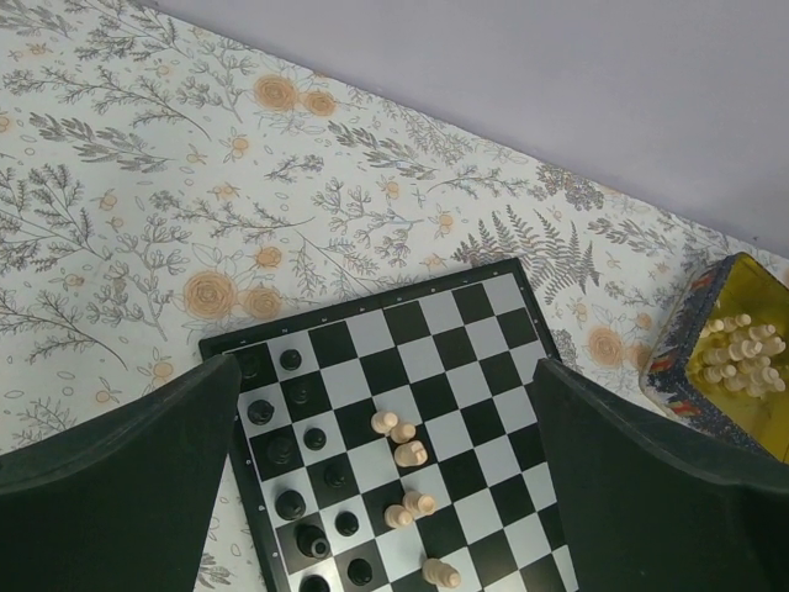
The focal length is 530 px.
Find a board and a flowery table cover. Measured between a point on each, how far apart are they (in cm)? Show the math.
Board: pixel (427, 350), depth: about 42.9 cm
Flowery table cover: pixel (144, 191), depth: about 41.9 cm
Difference across the image: about 25.8 cm
Depth difference = 42.9 - 41.9 = 1.0 cm
Total distance = sqrt(difference across the image^2 + depth difference^2) = sqrt(25.8^2 + 1.0^2) = 25.8 cm
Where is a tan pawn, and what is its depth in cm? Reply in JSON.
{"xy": [434, 566], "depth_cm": 36.6}
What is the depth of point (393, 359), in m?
0.418
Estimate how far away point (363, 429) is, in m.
0.394
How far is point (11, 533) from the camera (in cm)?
6.0
